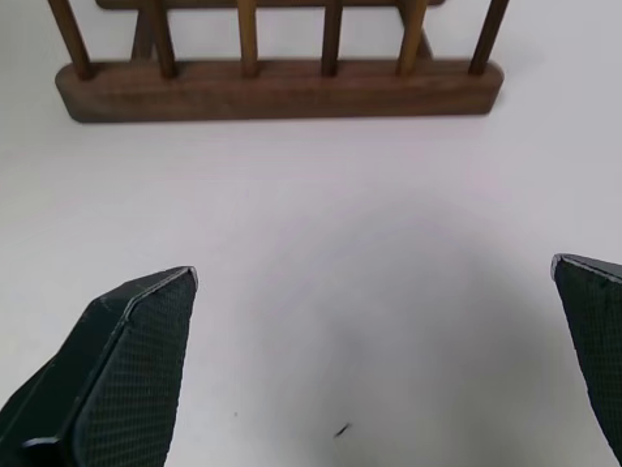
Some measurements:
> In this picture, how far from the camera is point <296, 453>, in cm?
14.7 cm or so.
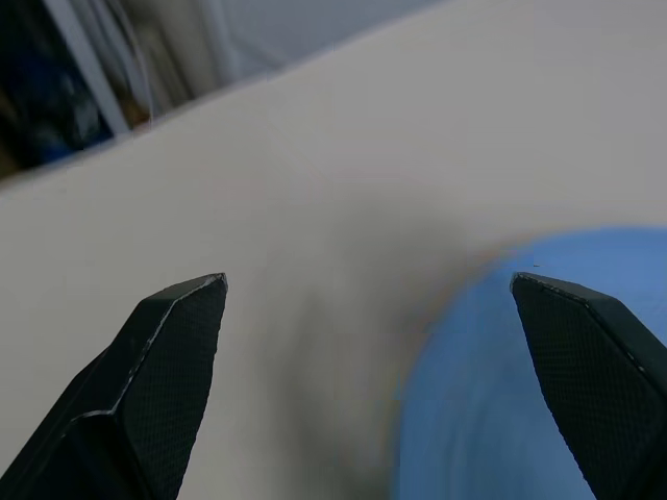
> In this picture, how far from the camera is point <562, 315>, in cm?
8.1 cm or so.
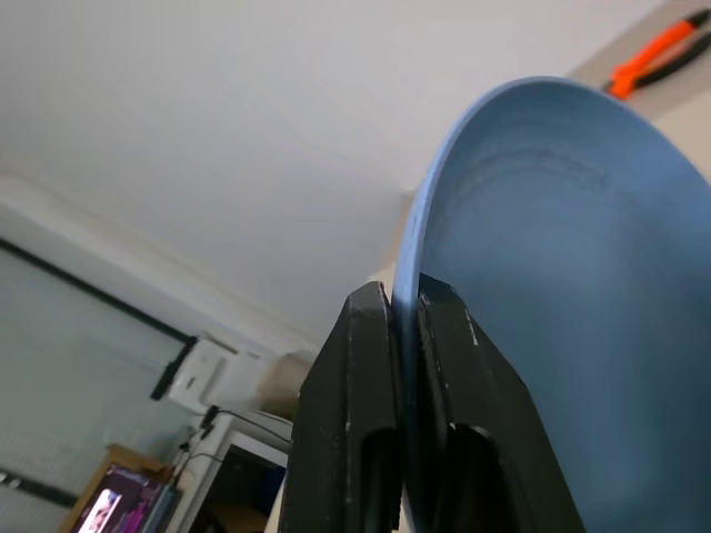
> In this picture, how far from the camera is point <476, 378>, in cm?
6.4 cm or so.
